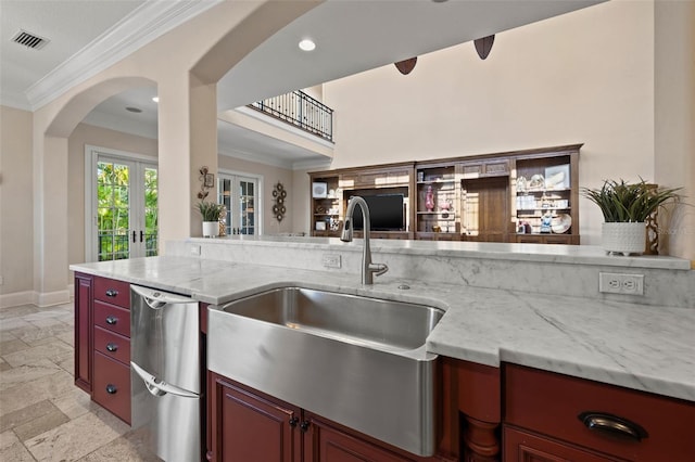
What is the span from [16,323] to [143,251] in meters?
1.96

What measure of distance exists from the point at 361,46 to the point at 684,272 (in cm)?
277

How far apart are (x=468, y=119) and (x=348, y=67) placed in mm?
3547

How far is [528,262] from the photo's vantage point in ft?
4.27

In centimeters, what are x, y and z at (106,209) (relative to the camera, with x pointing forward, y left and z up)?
(489, 378, 33)

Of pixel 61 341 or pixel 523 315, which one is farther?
pixel 61 341

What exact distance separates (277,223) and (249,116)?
3142 millimetres

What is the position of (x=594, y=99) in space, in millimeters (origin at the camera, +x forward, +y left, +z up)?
(4941, -3918, 2093)

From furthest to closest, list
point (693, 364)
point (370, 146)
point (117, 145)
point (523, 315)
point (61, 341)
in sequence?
point (370, 146)
point (117, 145)
point (61, 341)
point (523, 315)
point (693, 364)

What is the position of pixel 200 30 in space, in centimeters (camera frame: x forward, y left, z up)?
(243, 115, 156)

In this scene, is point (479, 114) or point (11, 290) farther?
point (479, 114)

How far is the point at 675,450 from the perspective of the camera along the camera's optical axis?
0.62 metres

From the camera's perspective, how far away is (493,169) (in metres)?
5.38

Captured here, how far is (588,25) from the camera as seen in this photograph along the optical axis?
5051 mm

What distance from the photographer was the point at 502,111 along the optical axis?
18.5 ft

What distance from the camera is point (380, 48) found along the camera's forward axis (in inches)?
114

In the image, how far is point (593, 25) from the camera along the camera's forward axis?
5.01 meters

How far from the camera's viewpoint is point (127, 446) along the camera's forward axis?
5.55 feet

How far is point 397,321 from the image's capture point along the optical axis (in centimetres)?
131

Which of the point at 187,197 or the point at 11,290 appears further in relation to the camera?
the point at 11,290

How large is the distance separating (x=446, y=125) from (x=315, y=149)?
276 cm

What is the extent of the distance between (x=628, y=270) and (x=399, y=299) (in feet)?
2.76

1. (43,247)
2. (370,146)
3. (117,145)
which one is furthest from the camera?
(370,146)
